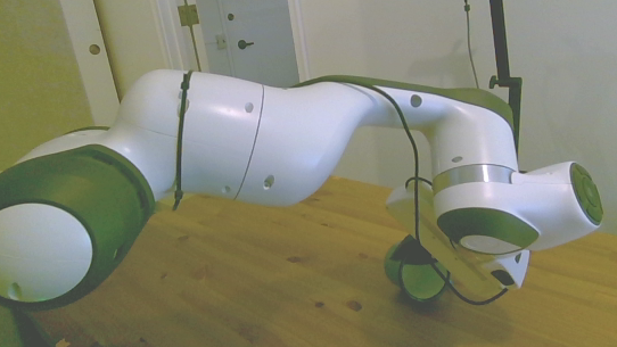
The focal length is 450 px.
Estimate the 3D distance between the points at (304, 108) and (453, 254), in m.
0.36
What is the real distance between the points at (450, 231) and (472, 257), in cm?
12.8
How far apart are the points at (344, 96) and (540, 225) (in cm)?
24.3
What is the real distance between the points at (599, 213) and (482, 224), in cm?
12.8
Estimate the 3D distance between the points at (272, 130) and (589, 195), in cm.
33.4
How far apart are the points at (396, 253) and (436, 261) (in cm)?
6.8
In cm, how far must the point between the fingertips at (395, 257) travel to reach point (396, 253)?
3.3
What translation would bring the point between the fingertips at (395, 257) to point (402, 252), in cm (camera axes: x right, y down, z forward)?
0.5, -2.1, -3.9
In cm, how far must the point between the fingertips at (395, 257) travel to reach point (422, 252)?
6.3
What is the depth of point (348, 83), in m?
0.45
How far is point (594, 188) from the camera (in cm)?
48.1
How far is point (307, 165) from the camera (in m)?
0.38
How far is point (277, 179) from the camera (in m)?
0.37
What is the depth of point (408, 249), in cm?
68.6
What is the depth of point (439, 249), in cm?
63.3
